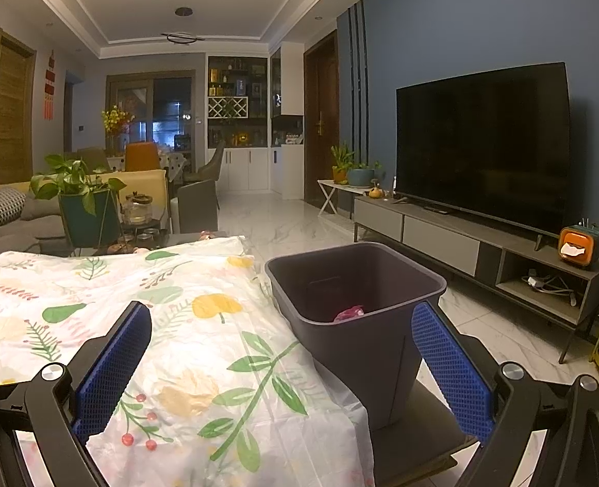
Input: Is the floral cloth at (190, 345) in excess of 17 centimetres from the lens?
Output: yes
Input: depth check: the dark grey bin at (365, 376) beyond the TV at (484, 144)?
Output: no
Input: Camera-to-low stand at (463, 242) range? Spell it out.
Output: one hundred fifty-one centimetres
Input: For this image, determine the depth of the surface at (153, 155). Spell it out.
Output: two hundred ninety-three centimetres
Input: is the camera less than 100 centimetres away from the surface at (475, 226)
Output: no
